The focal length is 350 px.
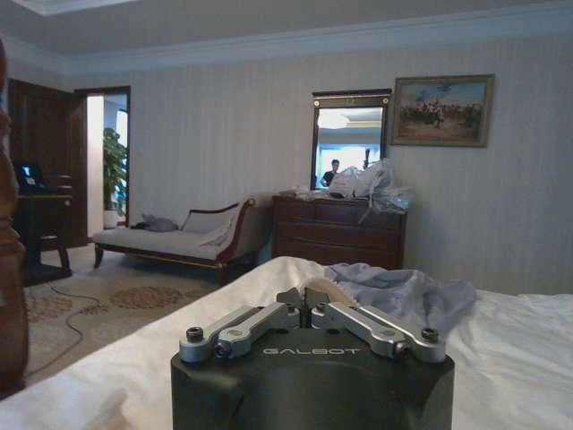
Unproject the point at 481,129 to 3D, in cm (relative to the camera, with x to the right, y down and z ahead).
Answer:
(173.2, -76.8, 303.0)

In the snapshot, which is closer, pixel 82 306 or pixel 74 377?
pixel 74 377

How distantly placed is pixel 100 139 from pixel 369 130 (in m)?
3.820

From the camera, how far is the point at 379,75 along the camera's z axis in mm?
3297

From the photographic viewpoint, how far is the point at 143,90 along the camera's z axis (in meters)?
4.238

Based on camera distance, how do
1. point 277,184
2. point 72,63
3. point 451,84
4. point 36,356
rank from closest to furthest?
1. point 36,356
2. point 451,84
3. point 277,184
4. point 72,63

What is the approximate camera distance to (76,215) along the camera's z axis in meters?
4.711

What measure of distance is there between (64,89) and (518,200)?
17.812ft

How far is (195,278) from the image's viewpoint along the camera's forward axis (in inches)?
139.65

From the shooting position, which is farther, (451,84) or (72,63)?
(72,63)

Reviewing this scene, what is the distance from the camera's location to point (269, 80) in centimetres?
367.3

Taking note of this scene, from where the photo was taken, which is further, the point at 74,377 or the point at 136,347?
the point at 136,347

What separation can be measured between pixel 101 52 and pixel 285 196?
3.115 metres

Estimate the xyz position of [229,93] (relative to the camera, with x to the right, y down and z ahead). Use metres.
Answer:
(-0.577, -1.361, 3.841)

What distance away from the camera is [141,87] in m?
4.251

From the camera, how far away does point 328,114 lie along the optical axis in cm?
344.0

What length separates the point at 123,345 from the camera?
74.8 centimetres

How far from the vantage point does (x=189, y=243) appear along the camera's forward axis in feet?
10.963

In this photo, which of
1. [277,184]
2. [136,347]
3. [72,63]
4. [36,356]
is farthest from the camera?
[72,63]

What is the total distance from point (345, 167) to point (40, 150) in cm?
365.4

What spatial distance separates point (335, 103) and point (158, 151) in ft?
7.181

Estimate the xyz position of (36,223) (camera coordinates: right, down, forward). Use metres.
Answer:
(-2.300, 0.055, 3.249)

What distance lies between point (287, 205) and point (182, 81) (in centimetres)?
209.3
